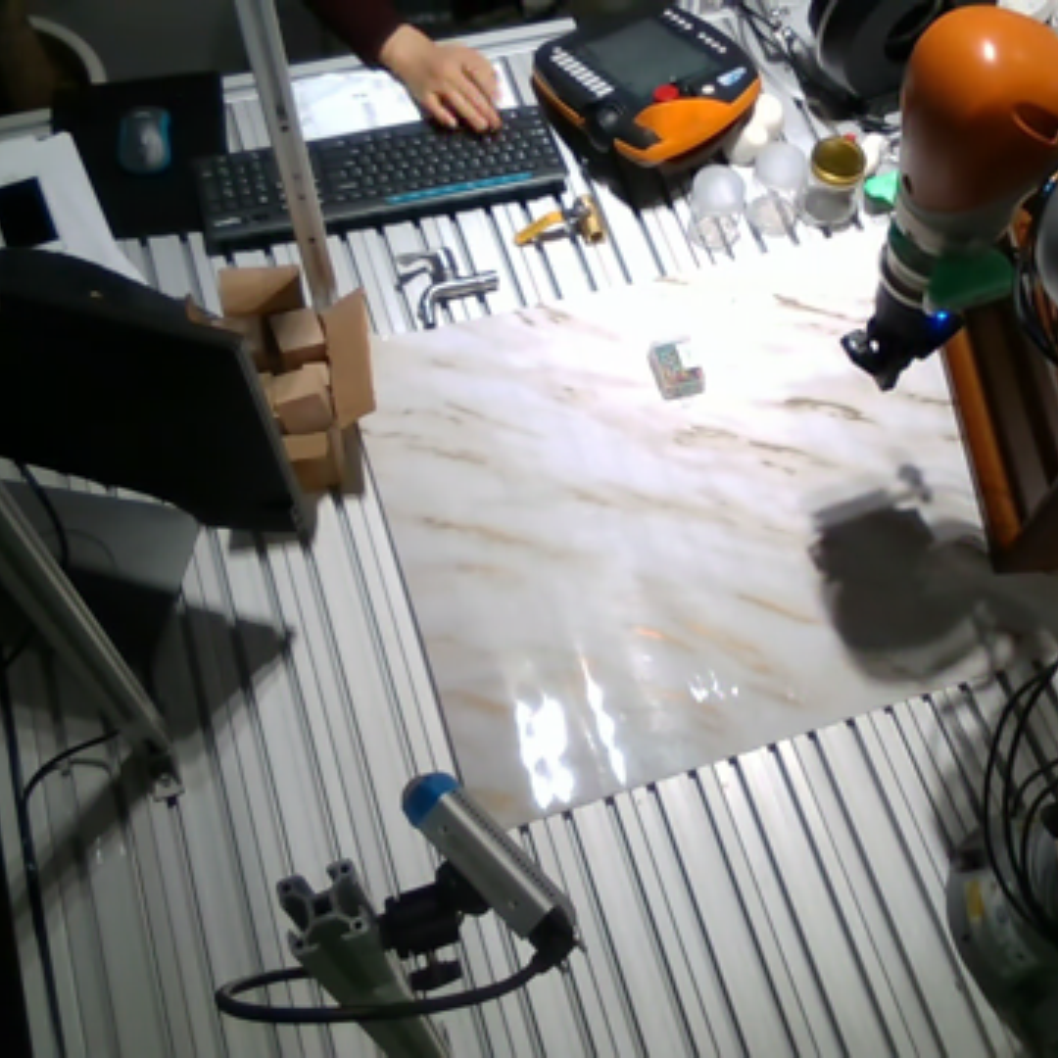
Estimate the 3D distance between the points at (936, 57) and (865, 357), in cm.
34.3
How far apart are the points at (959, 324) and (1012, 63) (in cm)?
36.3
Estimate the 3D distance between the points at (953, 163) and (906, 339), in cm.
26.9
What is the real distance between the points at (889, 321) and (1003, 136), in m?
0.28
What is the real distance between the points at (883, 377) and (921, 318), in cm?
13.3
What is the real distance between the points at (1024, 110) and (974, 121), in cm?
3.6
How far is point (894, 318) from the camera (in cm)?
120.9
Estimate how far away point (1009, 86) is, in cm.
94.0
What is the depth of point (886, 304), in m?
1.21
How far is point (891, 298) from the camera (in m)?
1.20
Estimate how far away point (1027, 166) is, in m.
0.99
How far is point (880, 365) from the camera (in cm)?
129.5
